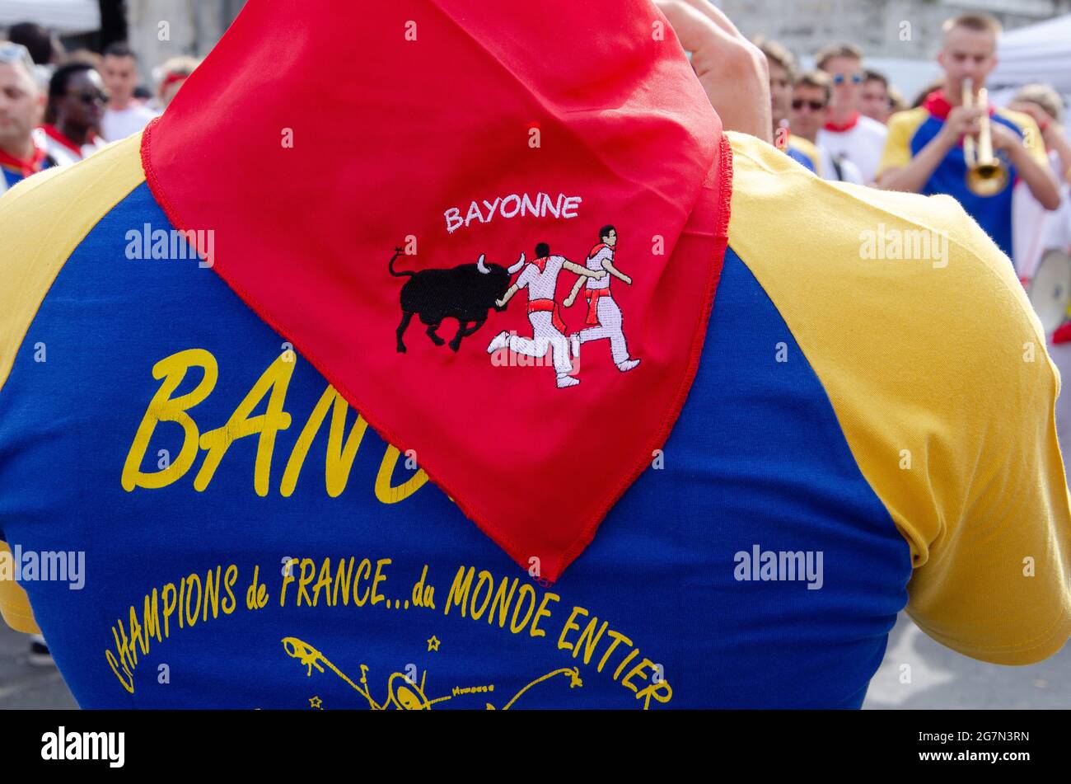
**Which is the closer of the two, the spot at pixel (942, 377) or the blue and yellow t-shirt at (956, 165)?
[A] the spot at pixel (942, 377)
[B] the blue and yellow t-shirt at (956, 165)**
[A]

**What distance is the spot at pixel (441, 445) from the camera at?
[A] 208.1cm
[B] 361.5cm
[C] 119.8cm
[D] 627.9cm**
[A]

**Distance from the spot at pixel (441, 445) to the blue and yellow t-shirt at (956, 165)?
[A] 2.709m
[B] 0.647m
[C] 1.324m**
[A]

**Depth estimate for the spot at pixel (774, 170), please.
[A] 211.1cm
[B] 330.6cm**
[A]

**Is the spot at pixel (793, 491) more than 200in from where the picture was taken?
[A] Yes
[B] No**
[B]

